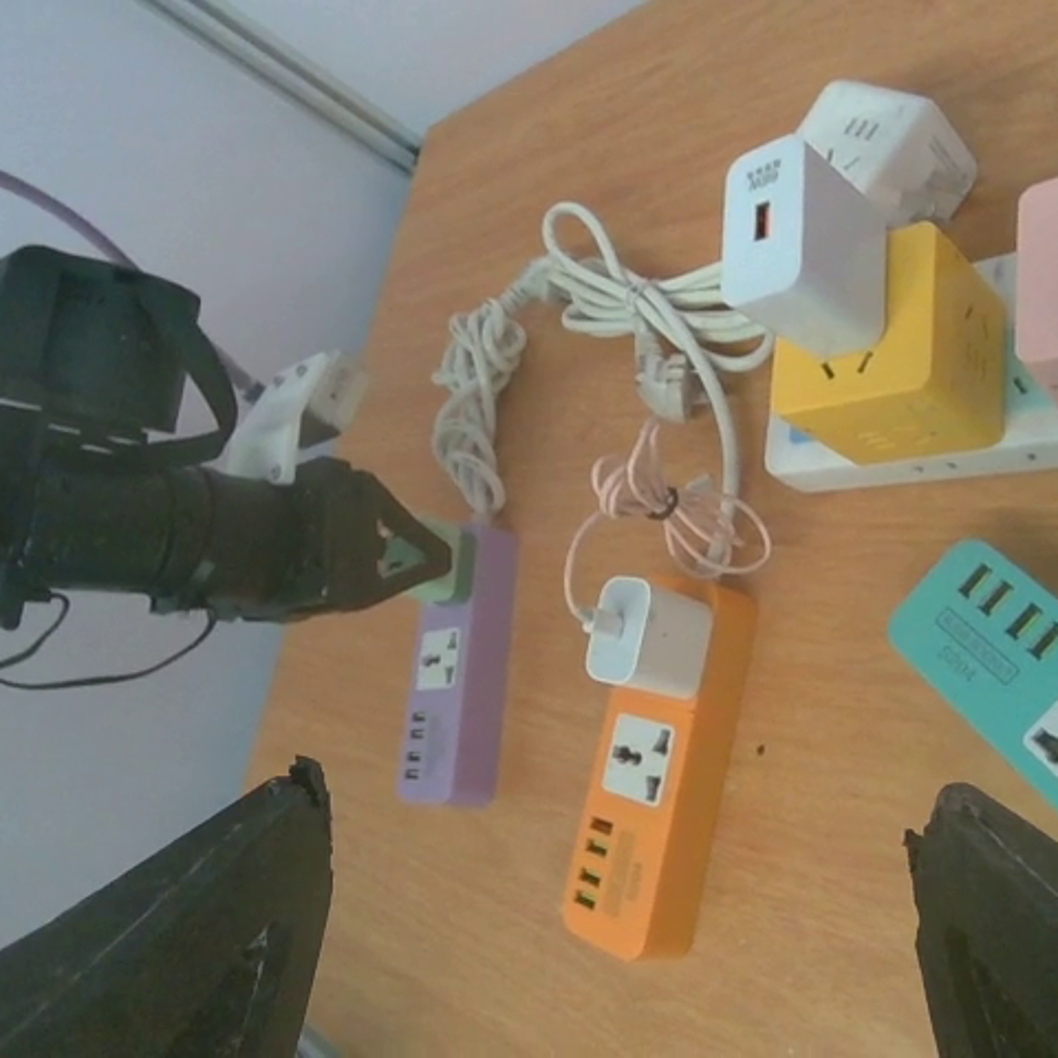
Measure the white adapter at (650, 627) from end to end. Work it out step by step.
Actual size ≈ 3.9 cm
Opposite edges: (639, 687), (659, 588)
Size in pixels = √((659 - 639)² + (687 - 588)²) = 101 px
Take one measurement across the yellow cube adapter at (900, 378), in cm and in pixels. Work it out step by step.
Actual size ≈ 7.6 cm
Opposite edges: (828, 447), (992, 290)
Size in pixels = √((992 - 828)² + (447 - 290)²) = 227 px
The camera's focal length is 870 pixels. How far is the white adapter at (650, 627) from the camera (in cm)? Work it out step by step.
Distance from the camera = focal length × actual size / size in pixels = 870 × 3.9 / 101 = 33.6 cm
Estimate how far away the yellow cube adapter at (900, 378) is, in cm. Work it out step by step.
Distance from the camera = focal length × actual size / size in pixels = 870 × 7.6 / 227 = 29.1 cm
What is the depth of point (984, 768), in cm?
30.3
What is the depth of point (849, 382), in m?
0.281
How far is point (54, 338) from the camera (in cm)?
31.7
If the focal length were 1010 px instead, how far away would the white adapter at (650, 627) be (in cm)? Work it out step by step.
Distance from the camera = focal length × actual size / size in pixels = 1010 × 3.9 / 101 = 39.0 cm
